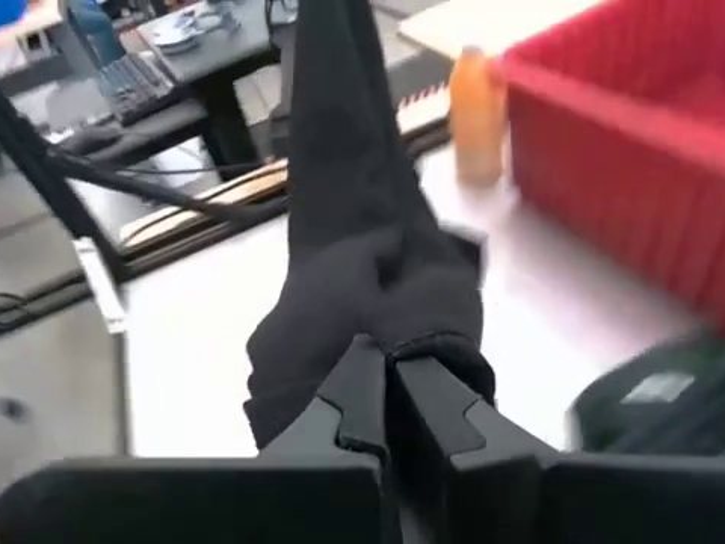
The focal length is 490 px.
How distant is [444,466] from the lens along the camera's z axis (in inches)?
2.41

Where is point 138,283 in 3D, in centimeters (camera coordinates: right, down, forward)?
(-36.8, 1.9, 77.3)

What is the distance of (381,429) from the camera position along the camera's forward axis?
0.066 meters

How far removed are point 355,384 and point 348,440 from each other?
0.68 inches

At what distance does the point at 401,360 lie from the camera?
9.1cm

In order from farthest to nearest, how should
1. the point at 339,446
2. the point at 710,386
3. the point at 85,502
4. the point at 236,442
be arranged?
the point at 236,442, the point at 710,386, the point at 339,446, the point at 85,502

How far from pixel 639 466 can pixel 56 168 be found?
29.64 inches

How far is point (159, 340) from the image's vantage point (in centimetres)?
67.4

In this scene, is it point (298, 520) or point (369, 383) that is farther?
point (369, 383)

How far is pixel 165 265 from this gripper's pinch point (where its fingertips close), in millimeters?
764

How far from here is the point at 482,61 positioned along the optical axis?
594 millimetres

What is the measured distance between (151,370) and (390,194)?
0.596 metres

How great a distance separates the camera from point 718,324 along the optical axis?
0.487 m

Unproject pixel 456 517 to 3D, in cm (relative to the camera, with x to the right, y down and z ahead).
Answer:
(1.1, 2.9, 5.8)

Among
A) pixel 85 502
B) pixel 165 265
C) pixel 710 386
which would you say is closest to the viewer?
pixel 85 502

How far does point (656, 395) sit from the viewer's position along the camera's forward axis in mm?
407

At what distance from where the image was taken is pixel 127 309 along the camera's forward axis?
0.734m

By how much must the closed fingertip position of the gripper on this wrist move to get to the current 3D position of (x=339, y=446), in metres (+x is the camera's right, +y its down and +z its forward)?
(-0.006, 0.002, -0.050)

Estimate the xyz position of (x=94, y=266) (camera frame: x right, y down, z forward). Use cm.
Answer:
(-40.0, -0.8, 69.8)

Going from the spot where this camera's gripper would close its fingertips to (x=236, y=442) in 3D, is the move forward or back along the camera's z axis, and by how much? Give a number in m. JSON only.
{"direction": "forward", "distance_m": 0.430}

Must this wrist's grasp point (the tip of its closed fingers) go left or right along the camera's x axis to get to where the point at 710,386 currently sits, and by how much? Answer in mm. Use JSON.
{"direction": "right", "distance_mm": 264}

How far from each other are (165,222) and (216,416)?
362mm

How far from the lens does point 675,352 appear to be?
44.2cm

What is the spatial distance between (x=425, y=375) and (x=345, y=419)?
0.021 m

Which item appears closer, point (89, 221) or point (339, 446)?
point (339, 446)

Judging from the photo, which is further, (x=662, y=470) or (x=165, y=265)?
(x=165, y=265)

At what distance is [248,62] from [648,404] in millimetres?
898
